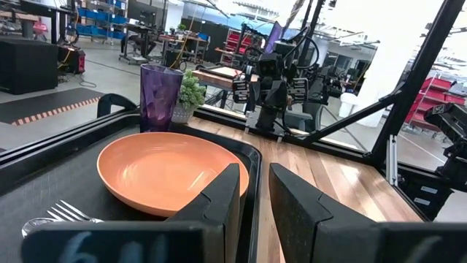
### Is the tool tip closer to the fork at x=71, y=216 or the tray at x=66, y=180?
The fork

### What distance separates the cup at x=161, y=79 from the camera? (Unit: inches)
18.9 in

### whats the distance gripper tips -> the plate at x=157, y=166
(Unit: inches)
14.4 in

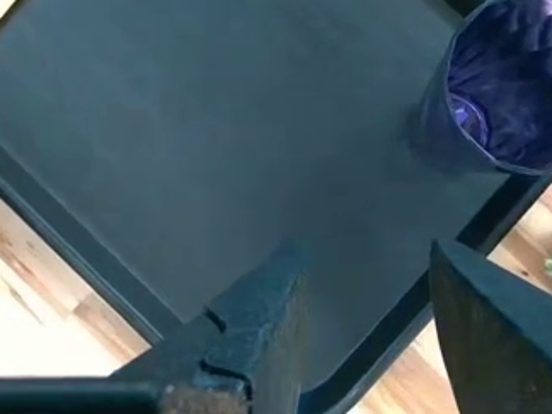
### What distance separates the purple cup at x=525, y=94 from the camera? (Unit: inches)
13.9 in

